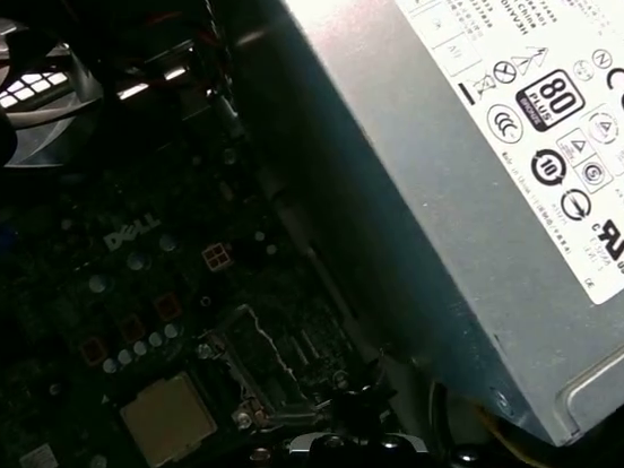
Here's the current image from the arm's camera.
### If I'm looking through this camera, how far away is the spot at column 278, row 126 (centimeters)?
The camera is 15.1 cm from the spot at column 278, row 126.

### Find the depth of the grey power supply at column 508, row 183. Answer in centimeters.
7.9 cm, roughly.

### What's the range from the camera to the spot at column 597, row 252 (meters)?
Estimated at 0.078 m.

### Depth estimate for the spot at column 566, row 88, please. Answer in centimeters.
Somewhere near 8.2 cm.

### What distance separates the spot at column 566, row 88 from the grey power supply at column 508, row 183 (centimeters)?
approx 2.3 cm

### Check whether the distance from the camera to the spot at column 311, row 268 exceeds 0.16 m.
Yes.

